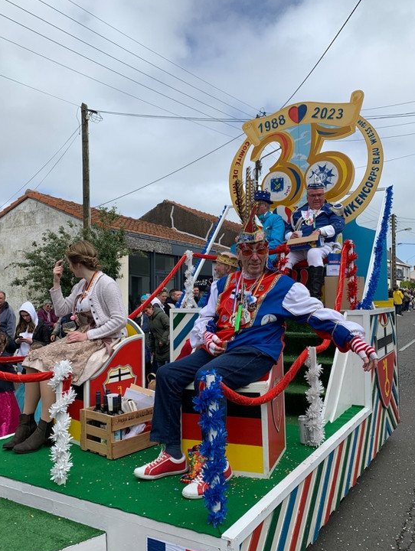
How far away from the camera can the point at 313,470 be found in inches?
119

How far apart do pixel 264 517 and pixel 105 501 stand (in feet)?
2.87

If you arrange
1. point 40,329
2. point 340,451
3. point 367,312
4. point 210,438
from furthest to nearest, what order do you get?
point 40,329, point 367,312, point 340,451, point 210,438

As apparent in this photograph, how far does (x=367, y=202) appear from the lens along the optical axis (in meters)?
5.92

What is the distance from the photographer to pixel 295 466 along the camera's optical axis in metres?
3.05

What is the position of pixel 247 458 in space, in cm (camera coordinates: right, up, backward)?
(25, -111, -291)

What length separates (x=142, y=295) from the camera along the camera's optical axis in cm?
1892

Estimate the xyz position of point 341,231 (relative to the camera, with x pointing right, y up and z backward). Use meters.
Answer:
(1.61, 0.53, -5.76)

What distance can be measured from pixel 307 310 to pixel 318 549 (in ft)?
5.45

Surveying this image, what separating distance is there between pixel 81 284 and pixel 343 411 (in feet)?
8.44

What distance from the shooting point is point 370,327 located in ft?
15.0

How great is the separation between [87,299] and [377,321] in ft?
9.35

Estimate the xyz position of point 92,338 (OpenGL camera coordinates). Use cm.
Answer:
(-93, -51, -385)

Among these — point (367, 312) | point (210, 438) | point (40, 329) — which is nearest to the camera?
point (210, 438)

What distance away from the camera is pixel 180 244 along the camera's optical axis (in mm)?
20442

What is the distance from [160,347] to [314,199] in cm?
352

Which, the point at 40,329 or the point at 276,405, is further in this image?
the point at 40,329

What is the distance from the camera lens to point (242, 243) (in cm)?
337

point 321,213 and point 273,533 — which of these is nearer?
point 273,533

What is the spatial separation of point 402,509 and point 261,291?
2.27 metres

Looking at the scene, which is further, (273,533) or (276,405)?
(276,405)

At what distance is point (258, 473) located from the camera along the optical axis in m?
2.88

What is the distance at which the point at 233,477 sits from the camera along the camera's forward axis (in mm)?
2907
